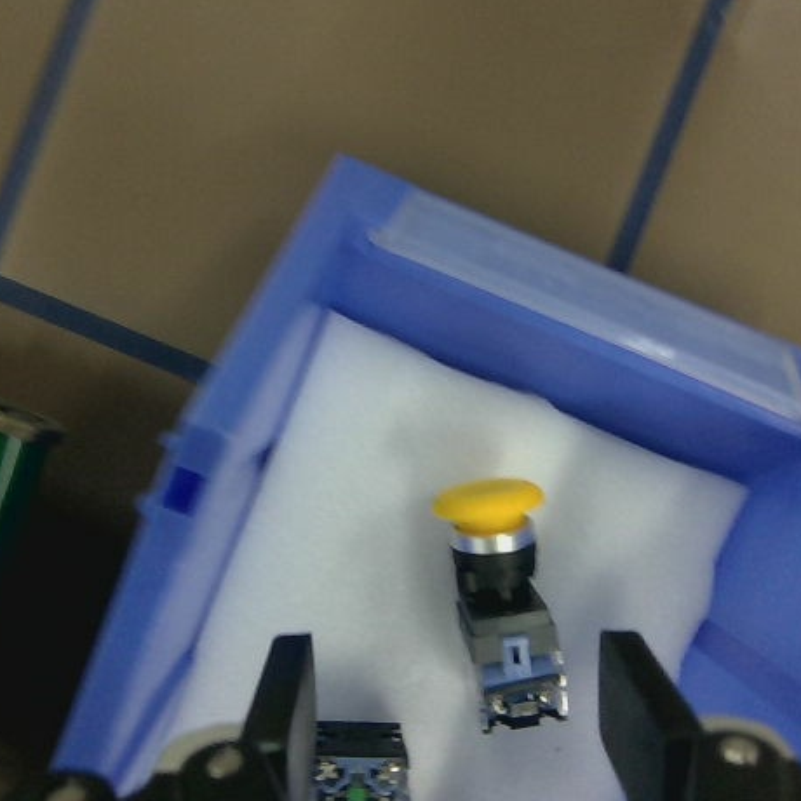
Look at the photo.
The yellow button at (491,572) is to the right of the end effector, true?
Yep
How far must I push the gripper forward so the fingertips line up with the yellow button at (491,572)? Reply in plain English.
Approximately 10.9cm.
